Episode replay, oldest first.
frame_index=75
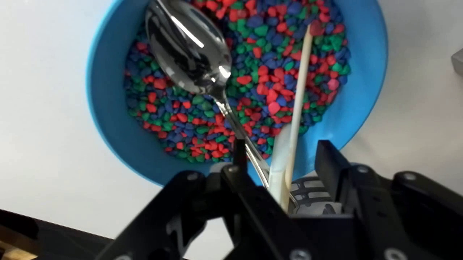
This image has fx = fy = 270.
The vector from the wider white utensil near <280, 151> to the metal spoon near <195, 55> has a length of 3.7 inches.
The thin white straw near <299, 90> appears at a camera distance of 6.9 inches.
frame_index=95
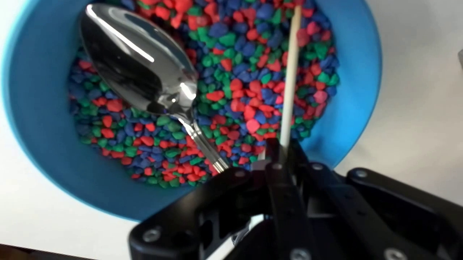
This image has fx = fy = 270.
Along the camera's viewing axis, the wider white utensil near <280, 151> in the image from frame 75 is 7.8 inches out.
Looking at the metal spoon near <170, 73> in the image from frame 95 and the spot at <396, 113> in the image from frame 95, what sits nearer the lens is the metal spoon near <170, 73> in the image from frame 95.
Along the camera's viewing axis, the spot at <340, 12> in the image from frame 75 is 6.0 inches out.
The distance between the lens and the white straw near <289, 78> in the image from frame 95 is 5.4 inches.
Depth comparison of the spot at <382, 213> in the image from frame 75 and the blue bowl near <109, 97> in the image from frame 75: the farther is the blue bowl near <109, 97> in the image from frame 75.
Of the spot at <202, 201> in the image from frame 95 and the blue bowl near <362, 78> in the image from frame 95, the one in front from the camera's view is the spot at <202, 201> in the image from frame 95.
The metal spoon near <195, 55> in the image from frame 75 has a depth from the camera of 6.0 inches.
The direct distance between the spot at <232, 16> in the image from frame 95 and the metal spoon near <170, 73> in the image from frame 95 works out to 1.6 inches.
